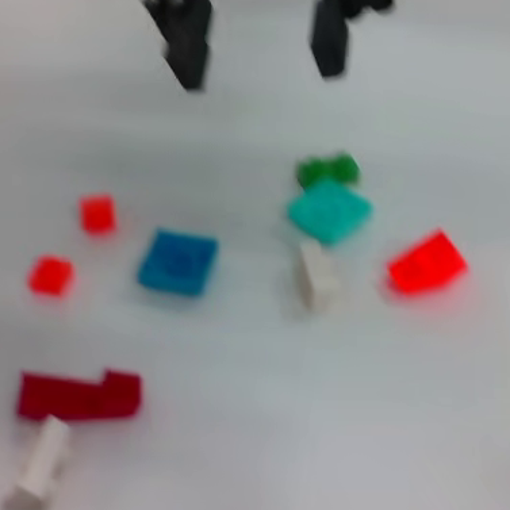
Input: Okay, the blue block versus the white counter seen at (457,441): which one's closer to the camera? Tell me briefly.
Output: The white counter, I think.
